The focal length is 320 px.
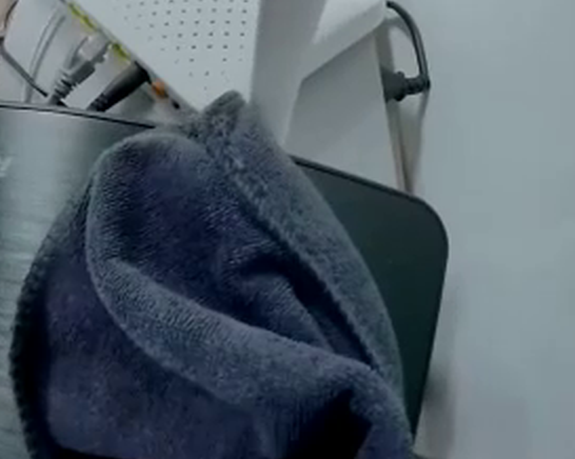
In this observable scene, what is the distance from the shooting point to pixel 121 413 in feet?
0.300

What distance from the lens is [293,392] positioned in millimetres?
80

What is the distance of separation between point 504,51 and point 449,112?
2.18 inches

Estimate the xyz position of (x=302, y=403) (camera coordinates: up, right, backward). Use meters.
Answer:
(-0.047, 0.002, -0.079)

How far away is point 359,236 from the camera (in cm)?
10.4

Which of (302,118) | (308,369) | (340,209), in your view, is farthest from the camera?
(302,118)

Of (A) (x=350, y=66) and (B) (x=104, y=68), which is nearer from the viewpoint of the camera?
(B) (x=104, y=68)

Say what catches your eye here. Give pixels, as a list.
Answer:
- dark blue cloth (211, 316)

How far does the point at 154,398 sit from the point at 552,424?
0.159 m

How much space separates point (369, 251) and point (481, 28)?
0.510 feet

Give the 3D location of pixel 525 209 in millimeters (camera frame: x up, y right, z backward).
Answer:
(14, 107, -122)

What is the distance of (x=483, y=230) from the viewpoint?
15.2 cm

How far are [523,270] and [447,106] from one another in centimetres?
12.0

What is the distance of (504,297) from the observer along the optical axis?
13.0 cm

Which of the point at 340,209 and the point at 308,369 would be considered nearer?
the point at 308,369

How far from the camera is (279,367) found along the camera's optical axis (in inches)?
3.32

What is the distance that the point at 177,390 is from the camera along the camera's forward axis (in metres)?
0.093

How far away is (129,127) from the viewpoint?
10.3 cm
